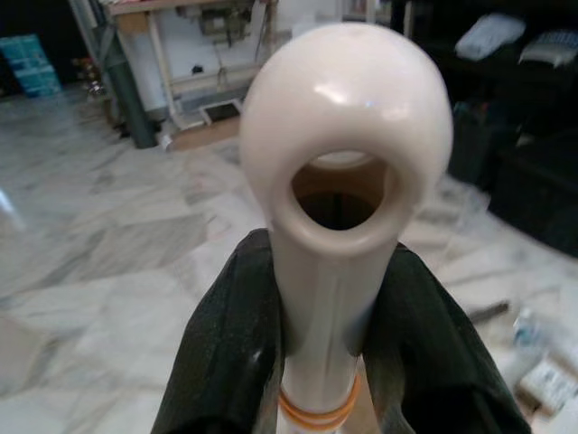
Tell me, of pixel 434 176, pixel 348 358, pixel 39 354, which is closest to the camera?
pixel 434 176

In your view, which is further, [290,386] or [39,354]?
[39,354]

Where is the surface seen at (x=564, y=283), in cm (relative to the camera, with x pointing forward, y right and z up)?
(105.8, 80.0, -19.2)

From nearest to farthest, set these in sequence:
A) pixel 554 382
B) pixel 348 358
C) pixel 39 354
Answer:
1. pixel 348 358
2. pixel 554 382
3. pixel 39 354

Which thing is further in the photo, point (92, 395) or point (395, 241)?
point (92, 395)

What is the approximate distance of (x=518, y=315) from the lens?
967 mm

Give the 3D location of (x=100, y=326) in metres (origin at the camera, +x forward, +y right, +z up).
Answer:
(1.062, -0.546, -0.318)

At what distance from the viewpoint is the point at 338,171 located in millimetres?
63

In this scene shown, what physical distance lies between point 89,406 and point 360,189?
3.488ft

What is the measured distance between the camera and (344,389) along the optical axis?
0.309 ft

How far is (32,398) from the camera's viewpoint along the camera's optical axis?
91.4 centimetres

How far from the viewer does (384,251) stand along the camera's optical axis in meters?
0.061

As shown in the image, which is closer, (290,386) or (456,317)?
(456,317)

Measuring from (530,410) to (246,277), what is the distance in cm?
96.6

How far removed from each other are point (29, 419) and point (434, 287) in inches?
44.52

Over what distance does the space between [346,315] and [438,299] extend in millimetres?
17

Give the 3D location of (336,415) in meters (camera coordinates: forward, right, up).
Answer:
(0.100, 0.013, -0.054)

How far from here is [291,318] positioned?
0.072 metres

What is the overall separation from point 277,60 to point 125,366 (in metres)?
1.075

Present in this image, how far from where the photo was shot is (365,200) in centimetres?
6.4

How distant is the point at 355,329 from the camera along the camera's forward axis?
0.073m

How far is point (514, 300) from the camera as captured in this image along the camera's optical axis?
102.2 cm

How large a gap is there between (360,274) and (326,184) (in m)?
0.016
